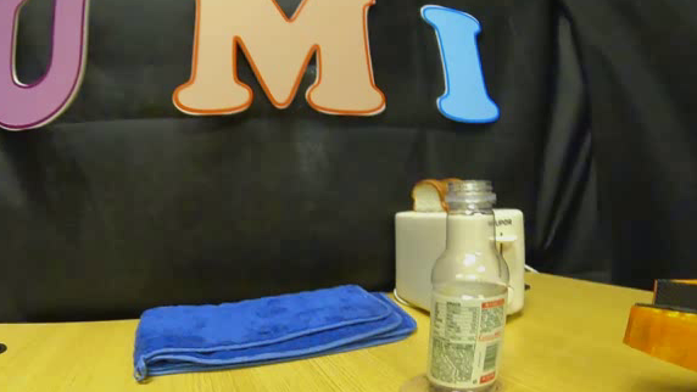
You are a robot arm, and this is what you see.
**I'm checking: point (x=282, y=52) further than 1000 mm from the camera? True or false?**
False.

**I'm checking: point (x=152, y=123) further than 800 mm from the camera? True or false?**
False.

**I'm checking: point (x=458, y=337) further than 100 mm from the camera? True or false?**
True.

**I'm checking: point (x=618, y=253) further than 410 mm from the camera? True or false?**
True.

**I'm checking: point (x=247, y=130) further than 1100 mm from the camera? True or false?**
False.

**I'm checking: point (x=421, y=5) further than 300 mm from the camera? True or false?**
True.

